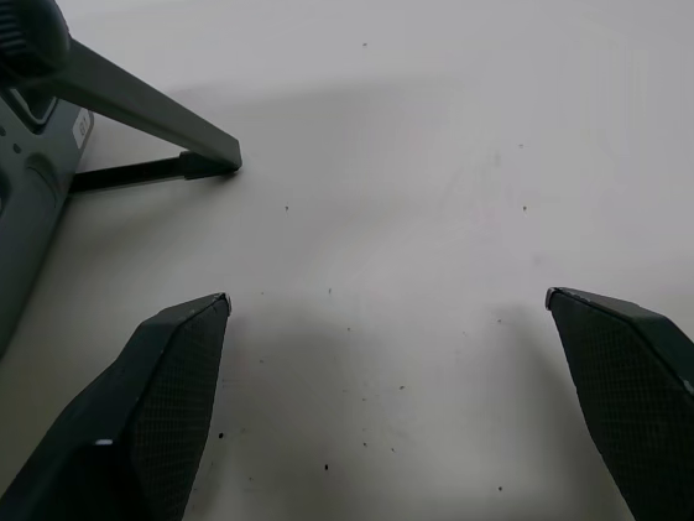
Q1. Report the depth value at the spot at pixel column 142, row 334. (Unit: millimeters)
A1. Approximately 73 mm.

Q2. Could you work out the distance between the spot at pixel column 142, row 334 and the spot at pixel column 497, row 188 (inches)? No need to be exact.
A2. Approximately 4 in.

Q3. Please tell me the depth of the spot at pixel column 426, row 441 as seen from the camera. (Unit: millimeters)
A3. 99 mm, roughly.

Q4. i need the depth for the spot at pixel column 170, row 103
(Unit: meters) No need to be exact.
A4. Roughly 0.11 m from the viewpoint.

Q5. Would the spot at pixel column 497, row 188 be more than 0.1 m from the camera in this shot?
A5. yes

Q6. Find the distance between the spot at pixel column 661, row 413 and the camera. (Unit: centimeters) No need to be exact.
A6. Somewhere near 7 cm.

